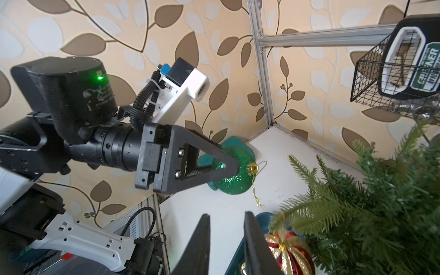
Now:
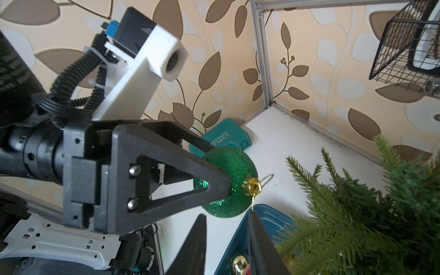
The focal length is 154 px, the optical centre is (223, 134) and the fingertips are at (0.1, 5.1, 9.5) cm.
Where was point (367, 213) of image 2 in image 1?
[349, 195]
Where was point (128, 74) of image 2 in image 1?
[176, 96]
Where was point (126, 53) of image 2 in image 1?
[174, 83]
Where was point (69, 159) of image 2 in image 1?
[144, 143]
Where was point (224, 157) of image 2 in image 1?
[234, 150]
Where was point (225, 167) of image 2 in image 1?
[235, 156]
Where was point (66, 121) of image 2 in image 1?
[141, 122]
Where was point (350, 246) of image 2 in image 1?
[336, 213]
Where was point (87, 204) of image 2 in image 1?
[152, 172]
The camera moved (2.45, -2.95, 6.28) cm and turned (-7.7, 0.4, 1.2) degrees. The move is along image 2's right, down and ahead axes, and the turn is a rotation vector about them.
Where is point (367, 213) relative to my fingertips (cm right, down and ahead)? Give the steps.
Same point in image 1: (349, 195)
Lens distortion: small
Without the rotation = (349, 195) rotated by (7.7, -0.4, -1.2) degrees = (343, 169)
Parallax in y = 169 − 213 = -44 px
Pixels from centre = 169 − 134 = 35 px
Depth = (focal length × move down − pixels from centre × move ahead) ÷ parallax = (154 × (-2.95) − 35 × 6.28) ÷ (-44) = (-454.3 − 219.8) ÷ (-44) = -674.1 ÷ (-44) = 15.3 cm
Right of the camera ≈ 14.3 cm
Down from the camera ≈ 7.3 cm
Offset = (right, down, depth) − fingertips = (14.3, 7.3, 15.3) − (0.1, 5.1, 9.5) = (14.2, 2.2, 5.8) cm
Between the fingers? no
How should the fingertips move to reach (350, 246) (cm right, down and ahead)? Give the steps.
Same point in image 1: (336, 213)
Lens distortion: small
Without the rotation = (336, 213) rotated by (7.7, -0.4, -1.2) degrees = (330, 186)
Parallax in y = 186 − 246 = -60 px
Pixels from centre = 186 − 134 = 52 px
Depth = (focal length × move down − pixels from centre × move ahead) ÷ parallax = (154 × (-2.95) − 52 × 6.28) ÷ (-60) = (-454.3 − 326.56) ÷ (-60) = -780.86 ÷ (-60) = 13.0 cm
Right of the camera ≈ 10.7 cm
Down from the camera ≈ 8.9 cm
Offset = (right, down, depth) − fingertips = (10.7, 8.9, 13.0) − (0.1, 5.1, 9.5) = (10.6, 3.8, 3.5) cm
Between the fingers? no
